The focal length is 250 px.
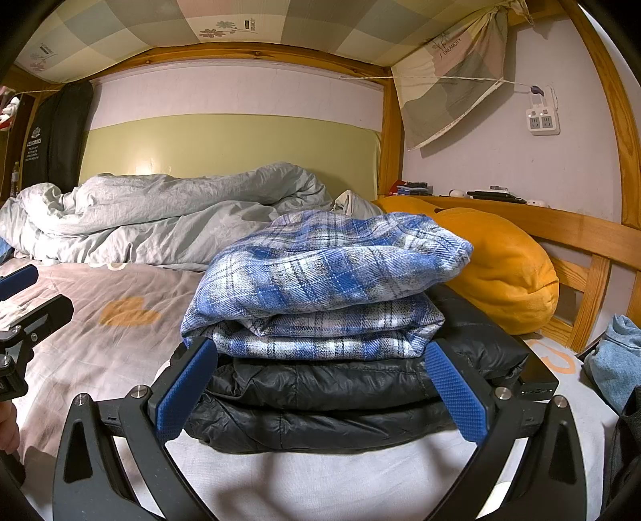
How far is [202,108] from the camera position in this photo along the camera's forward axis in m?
0.792

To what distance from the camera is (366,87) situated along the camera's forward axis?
0.949m

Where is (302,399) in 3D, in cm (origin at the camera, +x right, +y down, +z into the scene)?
(-1.0, 8.1, 13.7)

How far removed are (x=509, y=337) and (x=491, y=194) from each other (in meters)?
0.539

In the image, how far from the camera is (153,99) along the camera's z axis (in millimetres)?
705

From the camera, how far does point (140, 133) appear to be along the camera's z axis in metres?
0.737

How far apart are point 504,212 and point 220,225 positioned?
2.325ft

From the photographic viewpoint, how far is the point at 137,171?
77.9 centimetres

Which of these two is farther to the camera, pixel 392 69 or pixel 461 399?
pixel 392 69

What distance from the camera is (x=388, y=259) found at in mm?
127

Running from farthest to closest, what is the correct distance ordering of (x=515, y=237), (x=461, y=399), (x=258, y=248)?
1. (x=515, y=237)
2. (x=258, y=248)
3. (x=461, y=399)

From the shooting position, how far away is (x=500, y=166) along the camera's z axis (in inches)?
21.09

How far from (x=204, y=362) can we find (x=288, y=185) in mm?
809

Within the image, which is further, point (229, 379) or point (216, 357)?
point (229, 379)

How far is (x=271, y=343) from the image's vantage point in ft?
0.482

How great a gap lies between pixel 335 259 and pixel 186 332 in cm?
10.8

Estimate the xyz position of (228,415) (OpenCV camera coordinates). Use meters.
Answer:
(-0.059, 0.096, 0.133)

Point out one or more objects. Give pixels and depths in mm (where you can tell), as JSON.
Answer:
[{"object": "folded black puffer jacket", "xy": [341, 400], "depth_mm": 137}, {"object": "dark flat box", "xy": [538, 379]}, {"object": "rail shelf", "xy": [517, 212], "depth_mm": 431}]
